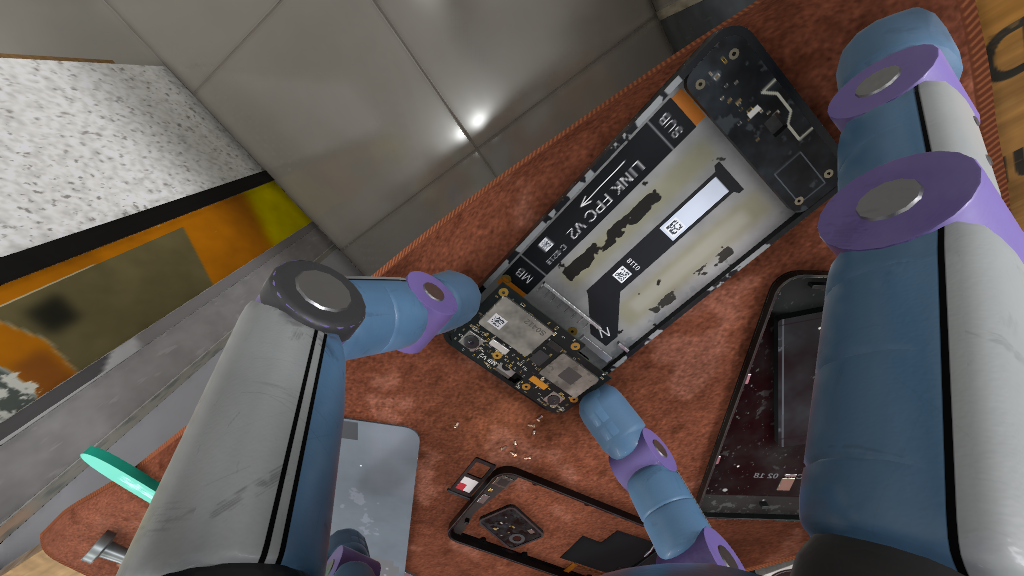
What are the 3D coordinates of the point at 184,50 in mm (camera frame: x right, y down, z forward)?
(-623, -452, 746)

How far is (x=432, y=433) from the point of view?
0.694 ft

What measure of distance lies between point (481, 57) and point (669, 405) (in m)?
0.74

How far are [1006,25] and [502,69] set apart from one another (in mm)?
726

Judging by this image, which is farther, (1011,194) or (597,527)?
(597,527)

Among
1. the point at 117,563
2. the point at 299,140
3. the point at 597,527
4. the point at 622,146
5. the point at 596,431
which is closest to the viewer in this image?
the point at 622,146

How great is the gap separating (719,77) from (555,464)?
196 mm

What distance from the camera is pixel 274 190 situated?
83.9 cm

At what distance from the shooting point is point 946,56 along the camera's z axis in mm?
87

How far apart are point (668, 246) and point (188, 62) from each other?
1001mm

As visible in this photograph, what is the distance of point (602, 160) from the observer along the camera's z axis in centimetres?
13.8

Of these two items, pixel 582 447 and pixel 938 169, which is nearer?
pixel 938 169

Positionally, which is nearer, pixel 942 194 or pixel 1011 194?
pixel 942 194

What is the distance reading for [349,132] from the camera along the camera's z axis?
805 millimetres

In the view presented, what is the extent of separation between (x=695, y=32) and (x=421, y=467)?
715 mm

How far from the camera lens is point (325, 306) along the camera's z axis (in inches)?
3.36

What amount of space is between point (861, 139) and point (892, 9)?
0.08m

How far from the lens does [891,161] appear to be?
0.233 ft

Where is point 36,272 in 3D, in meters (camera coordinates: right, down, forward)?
(-0.529, -0.017, 0.436)

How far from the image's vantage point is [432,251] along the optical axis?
0.559ft

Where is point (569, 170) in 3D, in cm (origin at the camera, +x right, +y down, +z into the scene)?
(2.2, -4.6, 15.2)

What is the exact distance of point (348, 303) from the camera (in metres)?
0.09

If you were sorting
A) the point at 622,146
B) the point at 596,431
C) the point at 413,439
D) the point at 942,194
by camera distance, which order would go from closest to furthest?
1. the point at 942,194
2. the point at 622,146
3. the point at 596,431
4. the point at 413,439
